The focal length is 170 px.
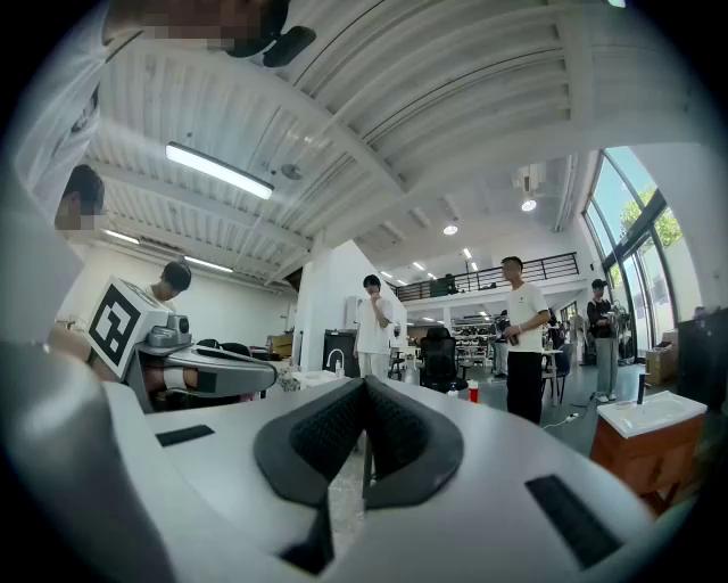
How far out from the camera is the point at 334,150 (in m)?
1.32

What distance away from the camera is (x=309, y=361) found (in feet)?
6.96

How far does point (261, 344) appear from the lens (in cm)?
443.5

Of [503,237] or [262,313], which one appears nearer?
[262,313]

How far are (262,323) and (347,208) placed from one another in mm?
4196

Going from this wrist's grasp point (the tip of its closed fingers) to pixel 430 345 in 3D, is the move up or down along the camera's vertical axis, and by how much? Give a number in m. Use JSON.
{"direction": "down", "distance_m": 0.688}

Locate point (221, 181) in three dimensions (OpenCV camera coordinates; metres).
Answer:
(-1.732, -1.352, 1.495)

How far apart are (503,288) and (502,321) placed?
2.25 meters

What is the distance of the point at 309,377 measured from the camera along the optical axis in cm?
174.4

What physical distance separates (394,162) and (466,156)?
68.4 cm

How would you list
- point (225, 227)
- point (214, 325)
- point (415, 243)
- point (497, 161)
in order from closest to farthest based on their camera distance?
point (497, 161)
point (225, 227)
point (214, 325)
point (415, 243)

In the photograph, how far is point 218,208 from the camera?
5.941 feet

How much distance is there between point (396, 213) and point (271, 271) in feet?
11.14

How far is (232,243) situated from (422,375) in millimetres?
4131

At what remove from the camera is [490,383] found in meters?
2.97

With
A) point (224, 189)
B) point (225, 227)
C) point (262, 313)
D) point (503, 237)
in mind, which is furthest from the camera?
point (503, 237)

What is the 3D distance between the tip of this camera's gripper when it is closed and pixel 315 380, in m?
1.82

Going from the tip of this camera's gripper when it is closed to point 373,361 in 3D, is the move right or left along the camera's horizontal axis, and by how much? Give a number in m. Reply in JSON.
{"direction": "right", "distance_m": 0.101}

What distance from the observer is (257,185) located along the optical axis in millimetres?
1336

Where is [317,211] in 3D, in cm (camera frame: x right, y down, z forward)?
(-63.8, -112.8, 218.4)

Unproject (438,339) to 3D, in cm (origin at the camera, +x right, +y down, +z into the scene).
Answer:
(105.3, 66.3, 228.4)

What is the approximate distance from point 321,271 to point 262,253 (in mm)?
1905

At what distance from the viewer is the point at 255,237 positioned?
277.2cm

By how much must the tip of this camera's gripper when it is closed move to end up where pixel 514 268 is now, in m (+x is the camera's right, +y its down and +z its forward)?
(1.420, -0.289, 1.195)

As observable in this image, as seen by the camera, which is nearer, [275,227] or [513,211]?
[275,227]

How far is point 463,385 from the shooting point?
1.67m
